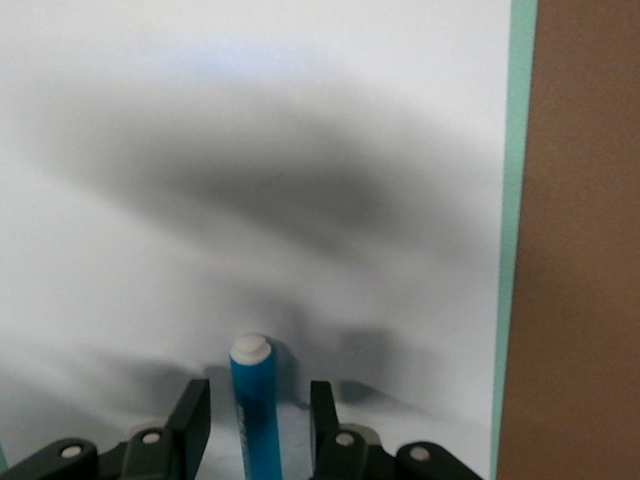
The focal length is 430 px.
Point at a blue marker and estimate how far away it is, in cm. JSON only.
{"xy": [257, 425], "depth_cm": 16.1}
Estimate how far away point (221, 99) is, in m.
0.141
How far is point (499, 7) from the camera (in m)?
0.129
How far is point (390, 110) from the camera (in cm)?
14.0
